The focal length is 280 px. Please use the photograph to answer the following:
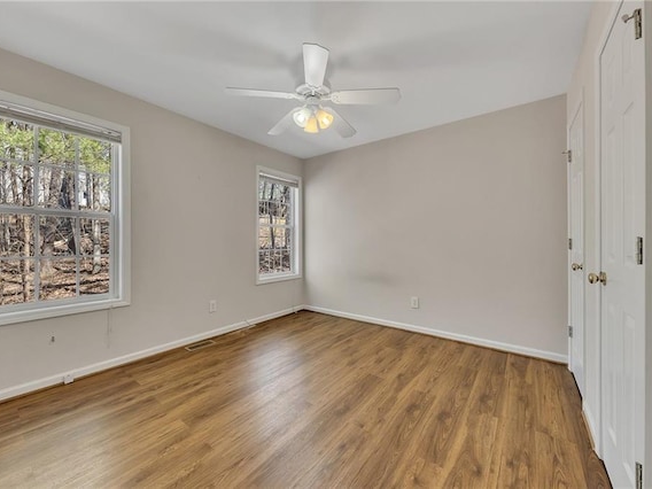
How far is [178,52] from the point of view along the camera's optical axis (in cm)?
199

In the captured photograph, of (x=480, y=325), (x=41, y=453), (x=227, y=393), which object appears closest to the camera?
(x=41, y=453)

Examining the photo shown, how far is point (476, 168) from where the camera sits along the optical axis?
3.03 metres

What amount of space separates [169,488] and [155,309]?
187cm

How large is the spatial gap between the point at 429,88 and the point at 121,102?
278 cm

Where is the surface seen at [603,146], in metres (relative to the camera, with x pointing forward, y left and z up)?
(1.43, -1.39, 0.49)

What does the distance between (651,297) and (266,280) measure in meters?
3.61

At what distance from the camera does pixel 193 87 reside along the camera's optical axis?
2468 mm

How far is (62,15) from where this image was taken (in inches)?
66.1

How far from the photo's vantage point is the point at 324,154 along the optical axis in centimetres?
428

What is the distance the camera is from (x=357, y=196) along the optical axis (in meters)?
3.94

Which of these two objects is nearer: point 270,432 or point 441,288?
point 270,432

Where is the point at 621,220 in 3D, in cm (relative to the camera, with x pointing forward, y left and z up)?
(120, -124, 10)

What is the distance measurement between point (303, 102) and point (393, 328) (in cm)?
279

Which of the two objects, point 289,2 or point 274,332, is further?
point 274,332

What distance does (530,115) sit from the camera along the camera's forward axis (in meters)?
2.72

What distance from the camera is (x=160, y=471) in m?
1.38

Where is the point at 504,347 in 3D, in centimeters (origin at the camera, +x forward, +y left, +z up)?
(287, -180, -104)

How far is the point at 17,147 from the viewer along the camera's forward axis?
6.86 feet

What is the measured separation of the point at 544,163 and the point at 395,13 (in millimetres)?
2008

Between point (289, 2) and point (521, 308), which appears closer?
point (289, 2)

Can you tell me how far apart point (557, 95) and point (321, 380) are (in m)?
3.25

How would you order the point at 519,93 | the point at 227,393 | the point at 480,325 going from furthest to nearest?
the point at 480,325
the point at 519,93
the point at 227,393
